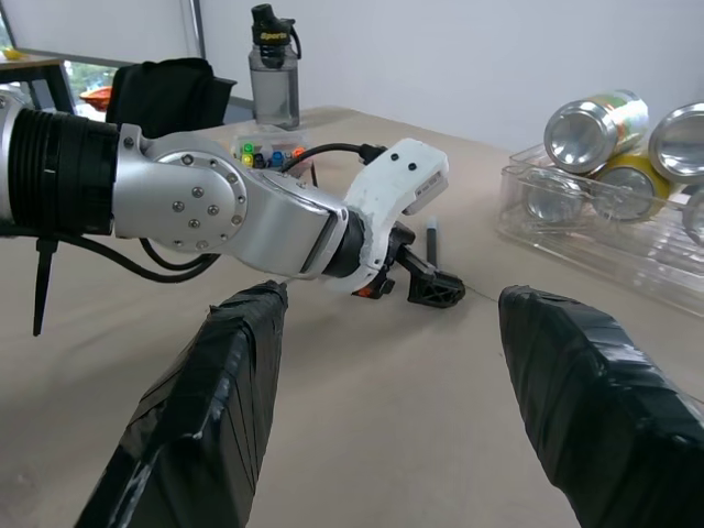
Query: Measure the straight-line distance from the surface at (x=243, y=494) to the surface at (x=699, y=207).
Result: 38.0 centimeters.
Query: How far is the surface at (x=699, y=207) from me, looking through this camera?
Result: 31.6 centimeters.
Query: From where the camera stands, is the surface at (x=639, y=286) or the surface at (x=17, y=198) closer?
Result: The surface at (x=17, y=198).
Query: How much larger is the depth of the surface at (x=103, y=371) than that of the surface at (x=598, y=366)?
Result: 21.5 centimeters.
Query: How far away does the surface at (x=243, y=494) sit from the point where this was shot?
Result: 6.8 centimeters.
